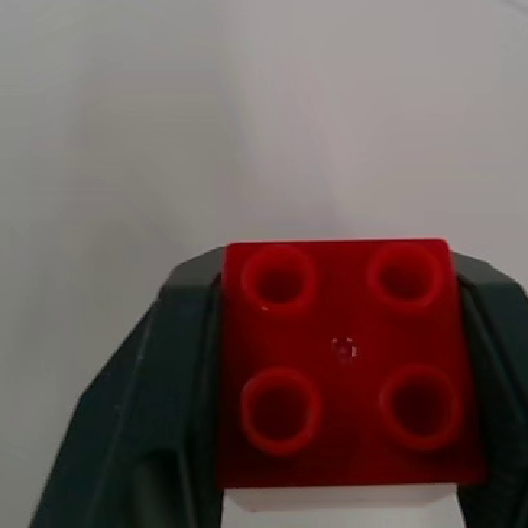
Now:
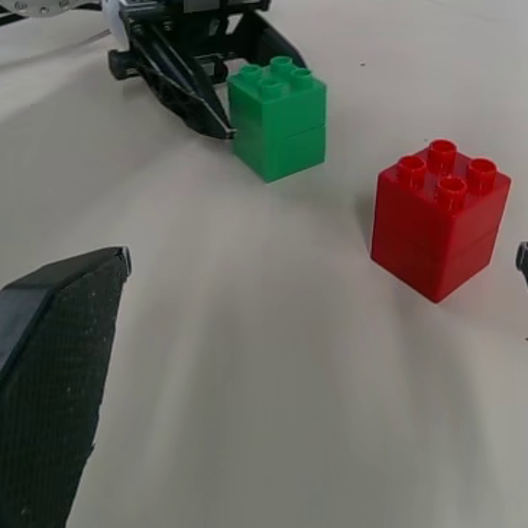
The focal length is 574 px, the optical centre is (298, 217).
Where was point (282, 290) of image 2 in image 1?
out of view
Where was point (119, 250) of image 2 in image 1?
on the gripper
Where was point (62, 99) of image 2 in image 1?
out of view
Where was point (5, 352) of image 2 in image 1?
on the gripper
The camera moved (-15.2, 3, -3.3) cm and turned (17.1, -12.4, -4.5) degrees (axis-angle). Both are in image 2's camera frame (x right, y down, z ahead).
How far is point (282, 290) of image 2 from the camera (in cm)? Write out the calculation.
Match in image 1: out of view, so can't triangulate
Depth by eye ~ 19.6 cm
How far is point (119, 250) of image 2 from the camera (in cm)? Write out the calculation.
Match in image 1: it moves with the camera, so can't triangulate
Depth by eye ~ 9.4 cm
